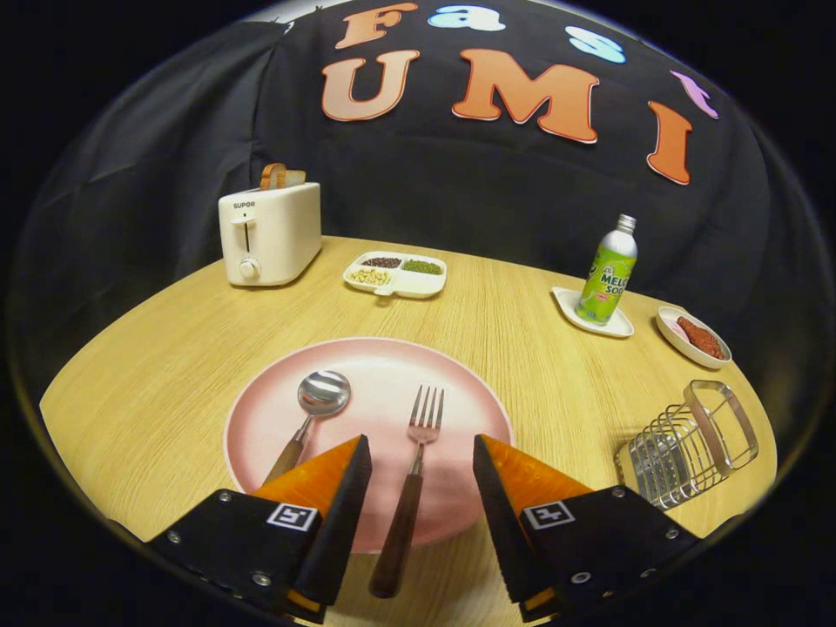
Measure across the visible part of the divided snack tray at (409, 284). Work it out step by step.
Real size ≈ 16.2 cm
Edge pixels: (345, 268), (445, 281)
Size in the image = sqrt((445 - 345)^2 + (281 - 268)^2) = 101 px
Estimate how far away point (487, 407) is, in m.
0.21
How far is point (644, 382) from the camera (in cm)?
27.1
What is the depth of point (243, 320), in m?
0.31
